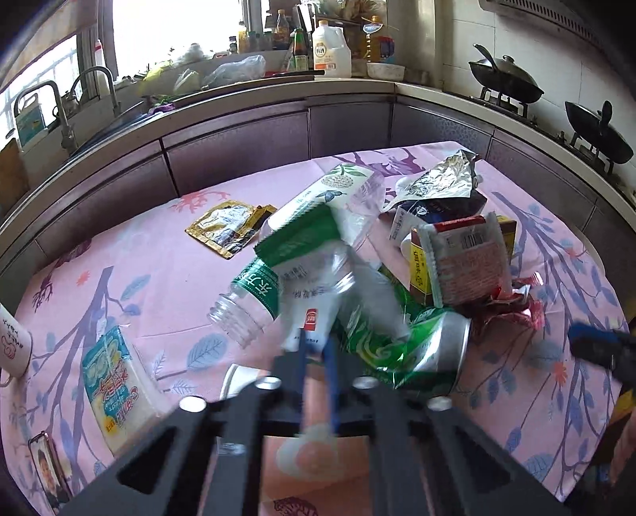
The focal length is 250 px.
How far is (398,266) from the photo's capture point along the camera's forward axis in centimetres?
22.3

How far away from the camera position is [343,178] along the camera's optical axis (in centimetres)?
20.8

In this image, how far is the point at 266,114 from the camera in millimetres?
495

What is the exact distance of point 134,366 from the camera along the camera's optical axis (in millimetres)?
130

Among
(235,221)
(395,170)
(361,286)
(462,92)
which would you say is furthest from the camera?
(462,92)

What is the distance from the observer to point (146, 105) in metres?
0.561

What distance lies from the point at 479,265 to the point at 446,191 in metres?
0.077

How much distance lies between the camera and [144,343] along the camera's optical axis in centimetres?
17.7

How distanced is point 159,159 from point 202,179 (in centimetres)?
12.3

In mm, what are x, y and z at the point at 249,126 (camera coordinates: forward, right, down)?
(491, -155, -351)

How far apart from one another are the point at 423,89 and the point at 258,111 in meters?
0.535

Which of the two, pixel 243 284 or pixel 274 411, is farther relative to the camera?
pixel 243 284

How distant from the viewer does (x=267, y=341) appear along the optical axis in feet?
0.592

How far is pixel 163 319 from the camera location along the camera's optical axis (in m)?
0.195

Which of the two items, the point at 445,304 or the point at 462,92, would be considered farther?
the point at 462,92

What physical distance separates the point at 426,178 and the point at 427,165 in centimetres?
20.8

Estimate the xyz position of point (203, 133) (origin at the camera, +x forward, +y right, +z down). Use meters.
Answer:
(0.433, -0.245, -0.310)

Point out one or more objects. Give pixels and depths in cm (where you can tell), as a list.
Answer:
- yellow sachet (227, 226): 27.4 cm
- pink floral tablecloth (159, 278): 22.9 cm
- biscuit wrapper (465, 258): 14.6 cm
- paper cup (239, 380)
- phone (47, 473)
- crushed green can (417, 348): 12.1 cm
